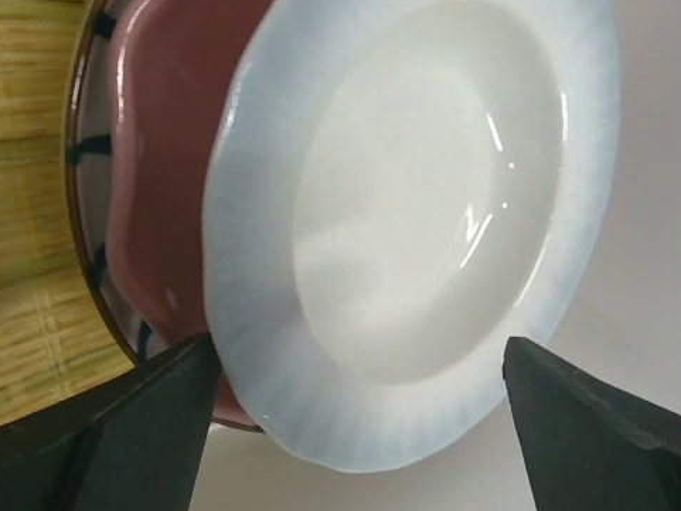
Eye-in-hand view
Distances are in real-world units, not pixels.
[INFO] Distance (the spot at pixel (x=94, y=105), the spot at pixel (x=101, y=265)): 1.6 in
[INFO] the spot at pixel (x=300, y=477) depth estimate: 8.8 in
[INFO] the spot at pixel (x=381, y=477) depth (from camera): 8.9 in
[INFO] the spot at pixel (x=455, y=416) camera range: 8.2 in
